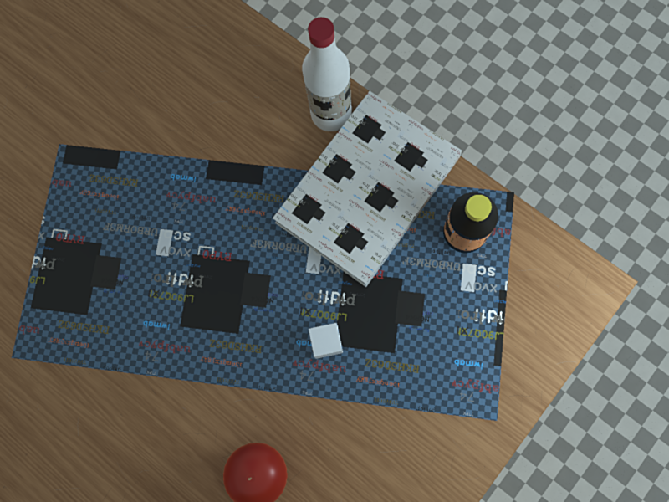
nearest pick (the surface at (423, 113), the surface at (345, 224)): The surface at (345, 224).
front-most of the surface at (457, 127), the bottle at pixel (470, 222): The bottle at pixel (470, 222).
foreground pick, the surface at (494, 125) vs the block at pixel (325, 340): The block at pixel (325, 340).
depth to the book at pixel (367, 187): 97 cm.
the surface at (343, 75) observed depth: 88 cm.
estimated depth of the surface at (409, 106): 184 cm.
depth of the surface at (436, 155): 97 cm.
